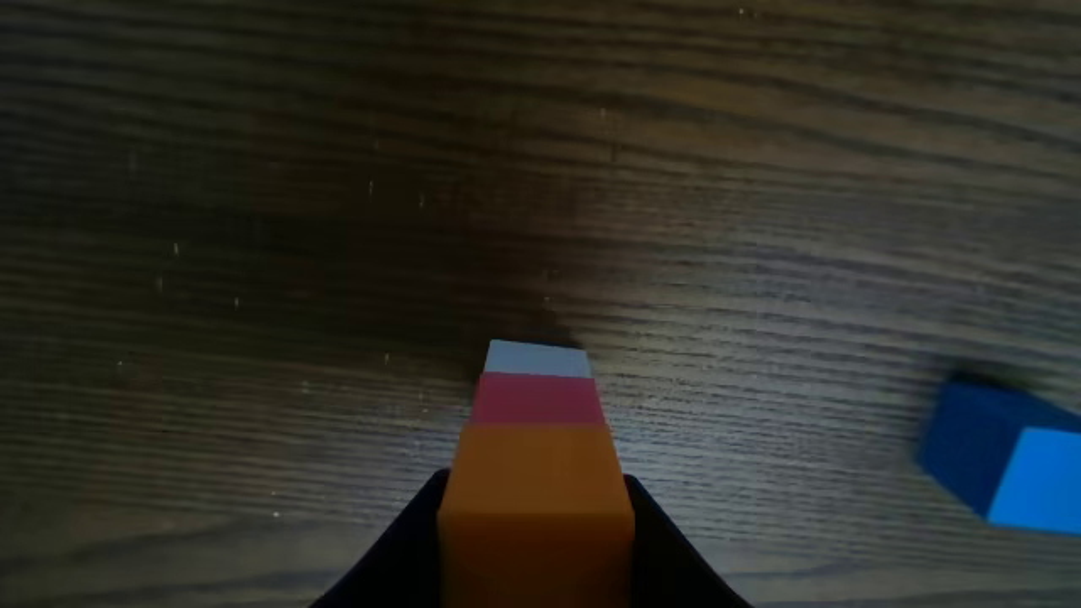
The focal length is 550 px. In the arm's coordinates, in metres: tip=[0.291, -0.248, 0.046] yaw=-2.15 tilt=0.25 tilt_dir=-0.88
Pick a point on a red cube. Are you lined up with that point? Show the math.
Red cube: at (539, 401)
Where the gripper would land: (529, 508)
Gap right in the picture ≈ 0.002 m
Gap up in the picture ≈ 0.016 m
Picture right, in the arm's axes = (cos(yaw), sin(yaw)) = (cos(-2.15), sin(-2.15)) = (-0.547, -0.837)
Picture up, in the arm's axes = (-sin(yaw), cos(yaw)) = (0.837, -0.547)
Move = gap right * picture right + gap up * picture up = 0.002 * (-0.547, -0.837) + 0.016 * (0.837, -0.547) = (0.012, -0.010) m
New position = tip + move = (0.291, -0.248) + (0.012, -0.010) = (0.303, -0.258) m
Length of the move = sqrt(0.012^2 + (-0.010)^2) = 0.016 m
Lined up (within 0.02 m)? 0.016 < 0.02, so yes
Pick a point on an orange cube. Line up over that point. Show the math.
Orange cube: at (536, 490)
Where the gripper would land: (529, 508)
Gap right in the picture ≈ 0.000 m
Gap up in the picture ≈ 0.014 m
Picture right, in the arm's axes = (cos(yaw), sin(yaw)) = (cos(-2.15), sin(-2.15)) = (-0.547, -0.837)
Picture up, in the arm's axes = (-sin(yaw), cos(yaw)) = (0.837, -0.547)
Move = gap right * picture right + gap up * picture up = 0.000 * (-0.547, -0.837) + 0.014 * (0.837, -0.547) = (0.012, -0.008) m
New position = tip + move = (0.291, -0.248) + (0.012, -0.008) = (0.303, -0.256) m
Length of the move = sqrt(0.012^2 + (-0.008)^2) = 0.014 m
Lined up before the move (within 0.02 m)? 0.014 < 0.02, so yes
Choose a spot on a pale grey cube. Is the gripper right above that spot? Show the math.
Pale grey cube: at (541, 358)
Where the gripper would land: (529, 508)
Gap right in the picture ≈ 0.003 m
Gap up in the picture ≈ 0.013 m
Picture right, in the arm's axes = (cos(yaw), sin(yaw)) = (cos(-2.15), sin(-2.15)) = (-0.547, -0.837)
Picture up, in the arm's axes = (-sin(yaw), cos(yaw)) = (0.837, -0.547)
Move = gap right * picture right + gap up * picture up = 0.003 * (-0.547, -0.837) + 0.013 * (0.837, -0.547) = (0.009, -0.010) m
New position = tip + move = (0.291, -0.248) + (0.009, -0.010) = (0.300, -0.258) m
Length of the move = sqrt(0.009^2 + (-0.010)^2) = 0.013 m
Lined up (within 0.02 m)? 0.013 < 0.02, so yes
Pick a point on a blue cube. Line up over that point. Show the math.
Blue cube: at (1005, 473)
Where the gripper would land: (529, 508)
Gap right in the picture ≈ 0.113 m
Gap up in the picture ≈ -0.011 m (as if seen from straight overhead; perspective puts the point's pixel above the landing spot)
Picture right, in the arm's axes = (cos(yaw), sin(yaw)) = (cos(-2.15), sin(-2.15)) = (-0.547, -0.837)
Picture up, in the arm's axes = (-sin(yaw), cos(yaw)) = (0.837, -0.547)
Move = gap right * picture right + gap up * picture up = 0.113 * (-0.547, -0.837) + (-0.011) * (0.837, -0.547) = (-0.071, -0.089) m
New position = tip + move = (0.291, -0.248) + (-0.071, -0.089) = (0.220, -0.337) m
Length of the move = sqrt((-0.071)^2 + (-0.089)^2) = 0.114 m
Lined up before the move (within 0.02 m)? 0.114 >= 0.02, so no
